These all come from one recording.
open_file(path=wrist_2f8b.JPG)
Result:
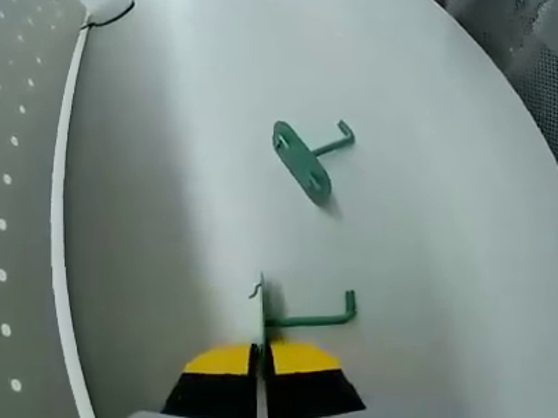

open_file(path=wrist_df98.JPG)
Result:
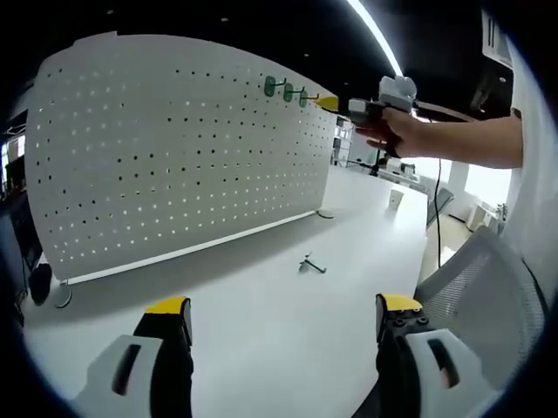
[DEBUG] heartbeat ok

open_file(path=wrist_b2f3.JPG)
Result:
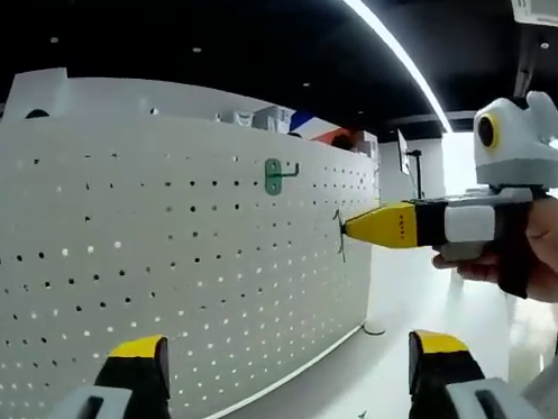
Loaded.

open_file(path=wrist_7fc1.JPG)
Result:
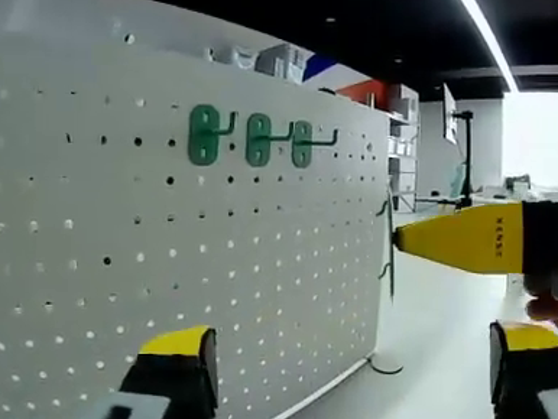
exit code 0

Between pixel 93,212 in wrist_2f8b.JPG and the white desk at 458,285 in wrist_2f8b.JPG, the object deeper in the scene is pixel 93,212 in wrist_2f8b.JPG.
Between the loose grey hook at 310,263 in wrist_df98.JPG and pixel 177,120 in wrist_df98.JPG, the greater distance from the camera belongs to the loose grey hook at 310,263 in wrist_df98.JPG.
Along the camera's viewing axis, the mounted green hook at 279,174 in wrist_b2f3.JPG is 29 cm out.
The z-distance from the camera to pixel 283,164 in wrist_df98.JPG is 41 cm.
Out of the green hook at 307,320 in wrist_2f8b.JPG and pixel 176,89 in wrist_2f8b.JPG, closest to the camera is the green hook at 307,320 in wrist_2f8b.JPG.
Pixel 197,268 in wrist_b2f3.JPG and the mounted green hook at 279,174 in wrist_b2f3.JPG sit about 15 cm from each other.
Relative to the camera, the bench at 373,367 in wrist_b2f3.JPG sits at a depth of 32 cm.
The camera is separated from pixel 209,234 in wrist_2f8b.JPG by 14 cm.
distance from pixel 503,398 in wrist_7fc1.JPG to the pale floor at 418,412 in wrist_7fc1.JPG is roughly 33 cm
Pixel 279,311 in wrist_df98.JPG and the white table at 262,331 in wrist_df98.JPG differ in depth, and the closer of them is the white table at 262,331 in wrist_df98.JPG.
